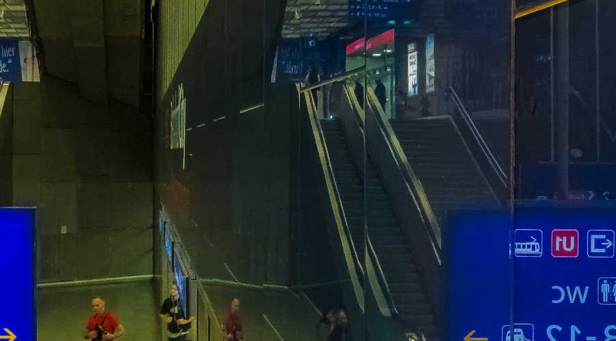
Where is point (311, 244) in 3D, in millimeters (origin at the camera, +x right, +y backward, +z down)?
(8, -2724, 243)

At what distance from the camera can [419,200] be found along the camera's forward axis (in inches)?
69.3

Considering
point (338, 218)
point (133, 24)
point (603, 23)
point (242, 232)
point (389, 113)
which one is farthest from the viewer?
point (133, 24)

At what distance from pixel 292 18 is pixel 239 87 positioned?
3.63 feet

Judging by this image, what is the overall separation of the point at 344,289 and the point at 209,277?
3.38 m

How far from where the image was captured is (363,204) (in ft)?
6.94

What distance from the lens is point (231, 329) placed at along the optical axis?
4.71 meters

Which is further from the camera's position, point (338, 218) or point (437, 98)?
point (338, 218)

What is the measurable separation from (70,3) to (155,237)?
745 centimetres

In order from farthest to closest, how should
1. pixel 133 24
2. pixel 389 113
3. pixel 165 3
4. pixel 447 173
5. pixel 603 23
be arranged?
pixel 133 24
pixel 165 3
pixel 389 113
pixel 447 173
pixel 603 23

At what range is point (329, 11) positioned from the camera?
2602mm

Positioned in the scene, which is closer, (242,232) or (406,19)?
(406,19)

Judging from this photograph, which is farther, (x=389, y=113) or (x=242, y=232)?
(x=242, y=232)

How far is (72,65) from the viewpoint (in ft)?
74.3

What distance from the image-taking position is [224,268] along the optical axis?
4.78 m

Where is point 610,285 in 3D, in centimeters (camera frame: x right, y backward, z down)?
(45, -131, 17)

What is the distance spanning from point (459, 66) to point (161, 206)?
15.5 metres

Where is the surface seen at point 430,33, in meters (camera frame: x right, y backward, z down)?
(0.25, -1.80, -0.29)

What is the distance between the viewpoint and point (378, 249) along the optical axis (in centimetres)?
202

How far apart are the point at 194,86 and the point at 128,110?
61.7 ft

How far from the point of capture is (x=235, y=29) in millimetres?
4091

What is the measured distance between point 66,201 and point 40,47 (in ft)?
15.4

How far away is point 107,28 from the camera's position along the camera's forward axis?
21.7 m
